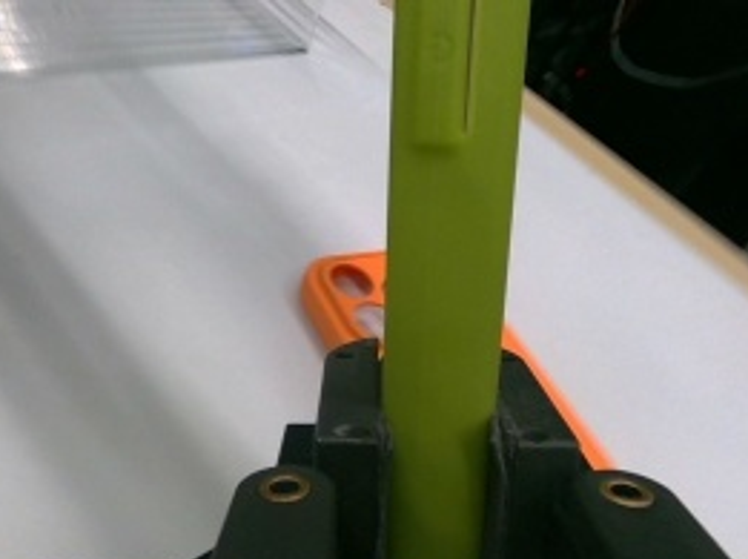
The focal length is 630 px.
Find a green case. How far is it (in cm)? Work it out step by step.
Pixel: (454, 216)
Edges: (385, 341), (500, 345)
Size in pixels = √((500 − 385)² + (345 − 341)²) = 115 px
True size ≈ 1.4 cm
Depth = focal length × true size / size in pixels = 630 × 1.4 / 115 = 7.7 cm
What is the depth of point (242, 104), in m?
0.304
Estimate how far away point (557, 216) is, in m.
0.343
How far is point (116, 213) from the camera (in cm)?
22.8
